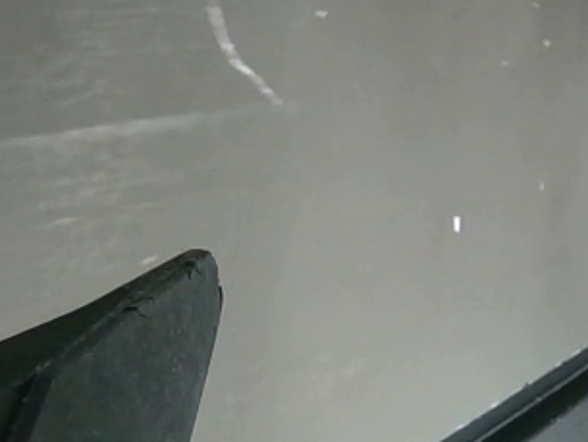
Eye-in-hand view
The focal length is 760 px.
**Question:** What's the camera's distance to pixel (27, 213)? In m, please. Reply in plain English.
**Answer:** Somewhere near 0.206 m.

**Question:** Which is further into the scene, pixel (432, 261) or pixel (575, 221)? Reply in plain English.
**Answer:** My answer is pixel (575, 221).

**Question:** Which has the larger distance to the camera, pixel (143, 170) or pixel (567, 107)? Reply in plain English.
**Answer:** Pixel (567, 107).

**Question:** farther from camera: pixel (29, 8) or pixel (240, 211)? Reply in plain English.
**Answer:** The more distant is pixel (240, 211).

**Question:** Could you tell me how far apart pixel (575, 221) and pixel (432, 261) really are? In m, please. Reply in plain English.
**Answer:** Looks like 0.113 m.

